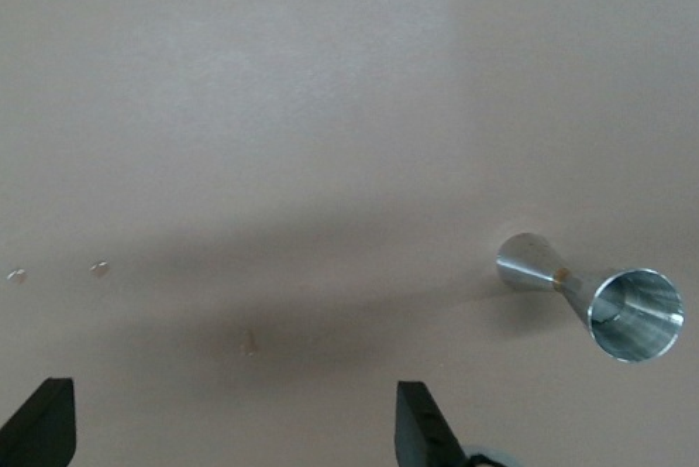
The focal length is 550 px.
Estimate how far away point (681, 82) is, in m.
0.37
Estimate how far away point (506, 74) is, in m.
0.37
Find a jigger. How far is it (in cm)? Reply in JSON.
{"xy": [629, 311], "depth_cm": 30.0}
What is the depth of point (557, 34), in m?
0.36
